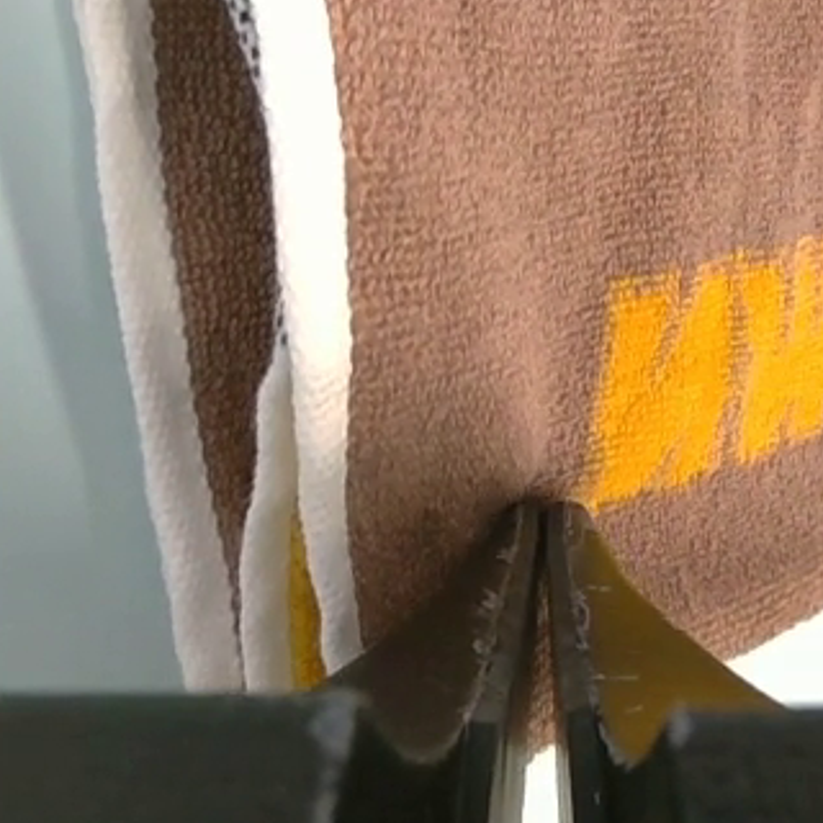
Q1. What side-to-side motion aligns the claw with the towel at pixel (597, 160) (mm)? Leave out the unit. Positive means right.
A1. 11

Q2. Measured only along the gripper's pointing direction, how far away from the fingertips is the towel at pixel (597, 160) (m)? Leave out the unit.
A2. 0.030

